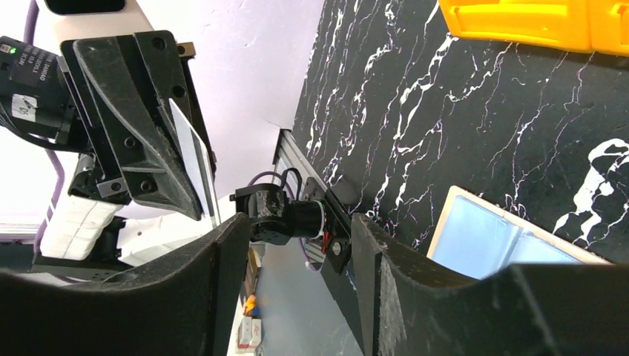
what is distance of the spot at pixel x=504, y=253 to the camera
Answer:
247 mm
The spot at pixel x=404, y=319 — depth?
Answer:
64 mm
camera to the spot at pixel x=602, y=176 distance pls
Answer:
200 mm
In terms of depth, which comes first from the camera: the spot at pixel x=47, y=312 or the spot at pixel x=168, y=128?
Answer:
the spot at pixel x=47, y=312
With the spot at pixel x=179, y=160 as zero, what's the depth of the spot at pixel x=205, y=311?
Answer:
-83 mm
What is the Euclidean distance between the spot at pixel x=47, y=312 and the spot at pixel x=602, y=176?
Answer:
269 mm
